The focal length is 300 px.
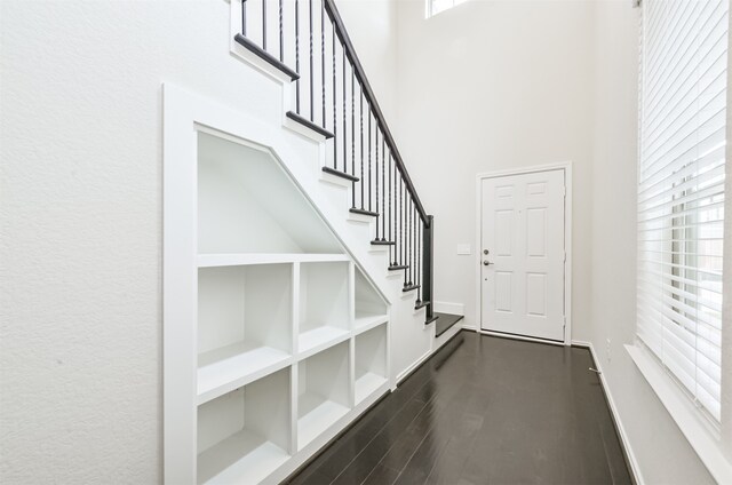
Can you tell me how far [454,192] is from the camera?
3.89 meters

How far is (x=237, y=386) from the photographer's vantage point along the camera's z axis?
3.96ft

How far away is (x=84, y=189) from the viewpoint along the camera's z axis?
0.81 metres

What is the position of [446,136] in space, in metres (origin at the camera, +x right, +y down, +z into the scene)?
(1.06, -1.39, 3.94)

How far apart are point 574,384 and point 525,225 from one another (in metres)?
1.73

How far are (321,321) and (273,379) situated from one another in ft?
1.69

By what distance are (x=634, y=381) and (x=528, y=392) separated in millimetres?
821

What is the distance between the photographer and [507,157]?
355cm

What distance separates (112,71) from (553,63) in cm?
399

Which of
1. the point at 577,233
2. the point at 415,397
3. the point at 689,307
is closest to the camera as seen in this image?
the point at 689,307

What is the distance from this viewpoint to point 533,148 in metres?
3.42

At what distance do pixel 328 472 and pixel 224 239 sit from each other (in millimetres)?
1243

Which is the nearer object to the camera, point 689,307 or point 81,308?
point 81,308

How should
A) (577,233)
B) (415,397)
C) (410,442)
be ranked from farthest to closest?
(577,233) > (415,397) > (410,442)

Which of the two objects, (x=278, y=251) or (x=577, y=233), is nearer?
(x=278, y=251)

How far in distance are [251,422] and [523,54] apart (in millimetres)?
4370

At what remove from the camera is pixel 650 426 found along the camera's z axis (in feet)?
4.02

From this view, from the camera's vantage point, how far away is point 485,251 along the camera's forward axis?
3.67 meters

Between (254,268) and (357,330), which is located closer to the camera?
(254,268)

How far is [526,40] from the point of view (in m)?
3.45

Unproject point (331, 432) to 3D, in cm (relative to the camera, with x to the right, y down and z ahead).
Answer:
(-19, 104, 165)

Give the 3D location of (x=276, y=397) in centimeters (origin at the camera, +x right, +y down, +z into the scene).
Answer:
(-45, 77, 149)

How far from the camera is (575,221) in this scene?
320 centimetres
